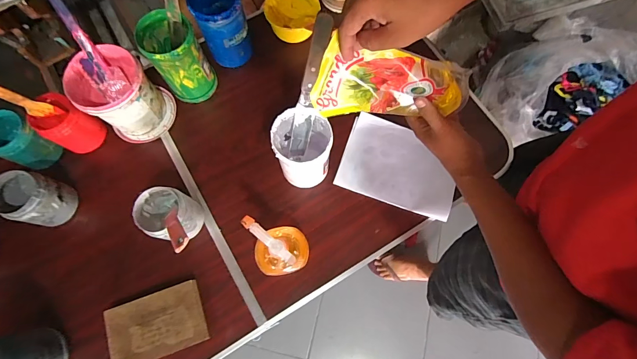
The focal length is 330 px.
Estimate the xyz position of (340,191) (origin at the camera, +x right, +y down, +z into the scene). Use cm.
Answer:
(4.3, 2.3, 63.0)

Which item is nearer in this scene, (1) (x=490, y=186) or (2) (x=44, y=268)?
(1) (x=490, y=186)

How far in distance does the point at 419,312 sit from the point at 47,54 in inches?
49.92

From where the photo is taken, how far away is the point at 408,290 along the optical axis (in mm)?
1191

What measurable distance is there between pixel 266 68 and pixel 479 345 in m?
1.194

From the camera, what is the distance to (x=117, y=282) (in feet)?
1.889

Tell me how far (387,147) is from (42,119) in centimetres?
62.4

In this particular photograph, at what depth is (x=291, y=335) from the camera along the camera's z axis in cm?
114.7

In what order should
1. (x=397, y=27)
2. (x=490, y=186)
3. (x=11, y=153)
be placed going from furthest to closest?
1. (x=11, y=153)
2. (x=490, y=186)
3. (x=397, y=27)

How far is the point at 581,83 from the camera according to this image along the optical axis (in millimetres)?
1073

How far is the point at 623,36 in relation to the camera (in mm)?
1093

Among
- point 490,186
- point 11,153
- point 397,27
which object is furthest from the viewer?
point 11,153

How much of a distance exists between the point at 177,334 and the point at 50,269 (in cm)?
27.1

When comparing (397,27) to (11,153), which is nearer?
(397,27)

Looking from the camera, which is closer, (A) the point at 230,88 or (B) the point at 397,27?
(B) the point at 397,27

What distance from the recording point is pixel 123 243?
59.5cm

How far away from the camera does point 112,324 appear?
0.537 m

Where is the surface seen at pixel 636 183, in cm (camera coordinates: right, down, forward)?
(23.3, 0.3, 24.0)

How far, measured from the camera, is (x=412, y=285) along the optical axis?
1196mm

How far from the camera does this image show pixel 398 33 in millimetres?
295

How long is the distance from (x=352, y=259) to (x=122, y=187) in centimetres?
45.4

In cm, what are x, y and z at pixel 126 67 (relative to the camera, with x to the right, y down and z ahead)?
(-35.4, -20.7, 60.4)

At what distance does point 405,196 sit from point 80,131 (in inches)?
24.37
